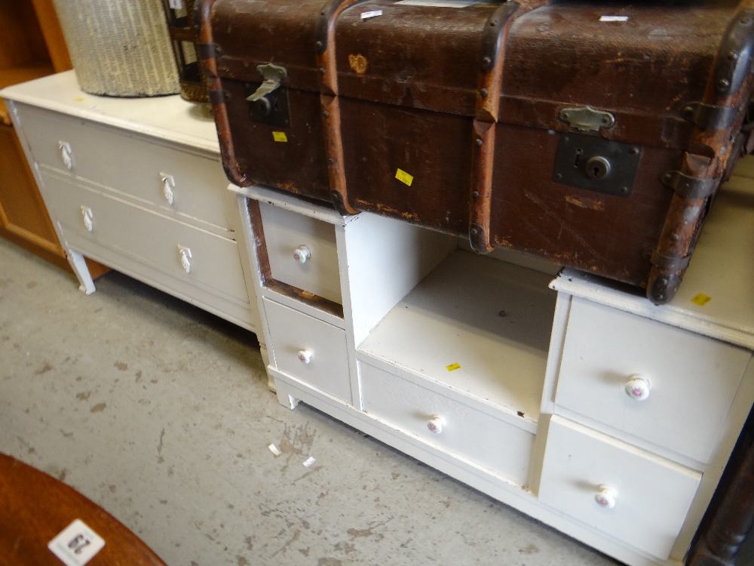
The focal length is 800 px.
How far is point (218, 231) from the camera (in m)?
1.722
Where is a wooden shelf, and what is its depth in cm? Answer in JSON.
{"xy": [473, 331], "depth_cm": 159.8}
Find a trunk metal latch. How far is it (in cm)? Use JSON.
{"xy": [270, 96], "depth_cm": 132.9}
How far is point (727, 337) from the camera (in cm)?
113.9
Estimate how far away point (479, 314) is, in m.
1.643
